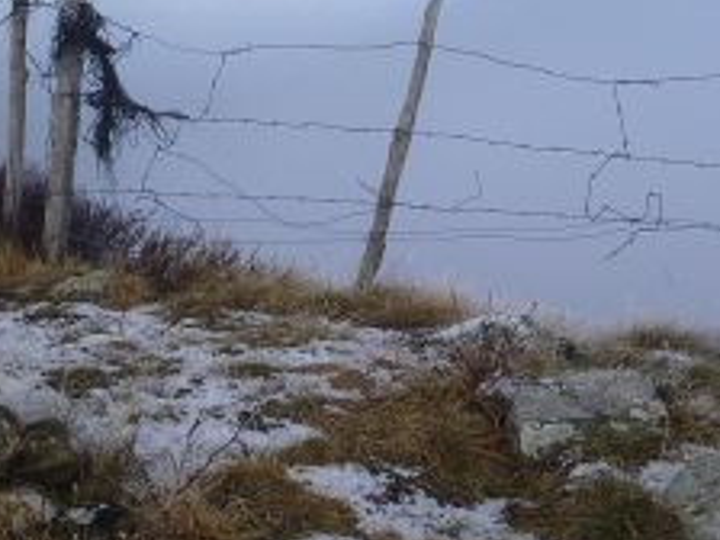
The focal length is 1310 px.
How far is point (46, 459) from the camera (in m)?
5.023
